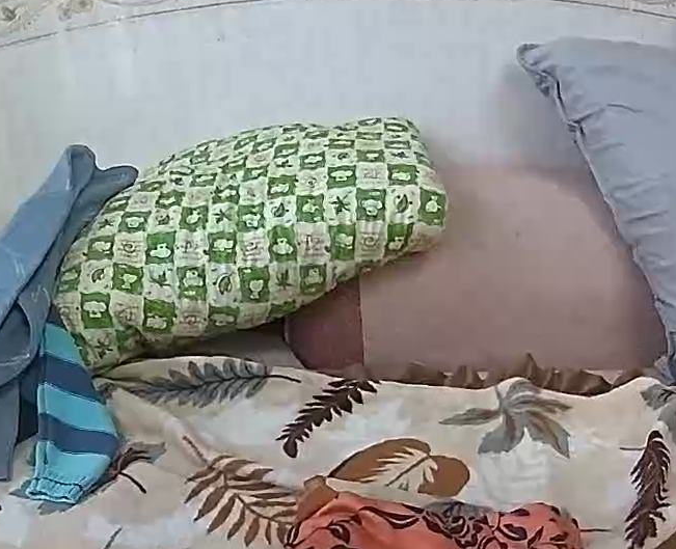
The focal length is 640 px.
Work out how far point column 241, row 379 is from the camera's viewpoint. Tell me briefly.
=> Approximately 73.8 cm.
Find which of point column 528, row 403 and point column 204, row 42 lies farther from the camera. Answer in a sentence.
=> It's point column 204, row 42.
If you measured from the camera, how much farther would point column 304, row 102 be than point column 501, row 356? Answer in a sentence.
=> Depth difference is 22.5 cm.
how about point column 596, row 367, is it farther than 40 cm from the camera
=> Yes.
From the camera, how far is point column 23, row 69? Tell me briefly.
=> Around 104.2 cm.
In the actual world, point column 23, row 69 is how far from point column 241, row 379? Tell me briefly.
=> About 75.0 cm, straight-line.
